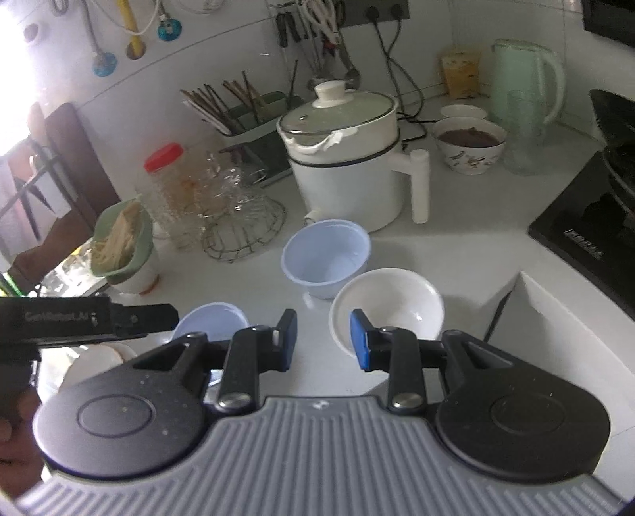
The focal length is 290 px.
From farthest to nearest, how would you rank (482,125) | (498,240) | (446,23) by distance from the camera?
1. (446,23)
2. (482,125)
3. (498,240)

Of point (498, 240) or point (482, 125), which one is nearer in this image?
point (498, 240)

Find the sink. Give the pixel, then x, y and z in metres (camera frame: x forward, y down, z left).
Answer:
[556,337], at (0.298, 0.131, -0.330)

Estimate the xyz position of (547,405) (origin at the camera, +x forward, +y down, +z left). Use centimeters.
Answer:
(4.3, 3.6, -5.0)

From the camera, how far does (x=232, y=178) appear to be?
412 millimetres

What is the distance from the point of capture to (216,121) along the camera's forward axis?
520mm

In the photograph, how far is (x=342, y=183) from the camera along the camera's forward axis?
384 millimetres

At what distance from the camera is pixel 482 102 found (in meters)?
0.777

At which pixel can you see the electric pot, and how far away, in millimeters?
(349, 158), 359 millimeters

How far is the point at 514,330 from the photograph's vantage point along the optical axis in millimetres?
361

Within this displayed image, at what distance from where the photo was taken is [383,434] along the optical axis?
0.045 m

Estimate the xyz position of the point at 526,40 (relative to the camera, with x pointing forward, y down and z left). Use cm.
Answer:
(53.7, -59.6, -59.8)

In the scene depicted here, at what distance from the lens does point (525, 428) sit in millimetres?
39

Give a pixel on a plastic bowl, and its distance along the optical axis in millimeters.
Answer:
(326, 254), 433 millimeters

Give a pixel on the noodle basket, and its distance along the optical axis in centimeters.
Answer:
[123, 242], 39.6 centimeters

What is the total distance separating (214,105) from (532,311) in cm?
65.0

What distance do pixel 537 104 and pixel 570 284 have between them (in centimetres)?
32.4

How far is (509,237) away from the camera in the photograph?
37.9 cm

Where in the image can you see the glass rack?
(242, 222)

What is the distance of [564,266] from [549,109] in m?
0.388

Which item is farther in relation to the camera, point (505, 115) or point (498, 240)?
point (505, 115)

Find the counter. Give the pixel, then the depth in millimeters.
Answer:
[457, 254], 384 millimeters

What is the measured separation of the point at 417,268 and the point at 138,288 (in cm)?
46.3
